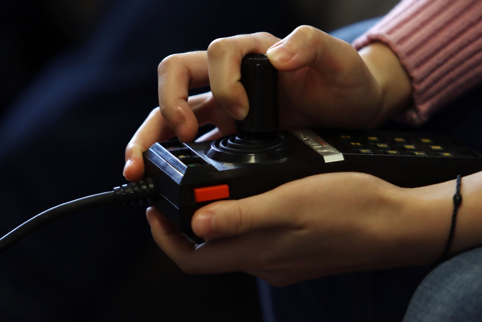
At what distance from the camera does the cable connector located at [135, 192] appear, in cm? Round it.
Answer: 34 cm
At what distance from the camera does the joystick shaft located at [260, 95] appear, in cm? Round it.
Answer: 35 cm
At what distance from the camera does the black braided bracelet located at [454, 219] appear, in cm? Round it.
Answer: 35 cm
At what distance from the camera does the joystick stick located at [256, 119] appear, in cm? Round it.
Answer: 35 cm
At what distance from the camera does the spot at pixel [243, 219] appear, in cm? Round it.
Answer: 31 cm
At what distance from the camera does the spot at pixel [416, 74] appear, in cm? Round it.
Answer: 43 cm
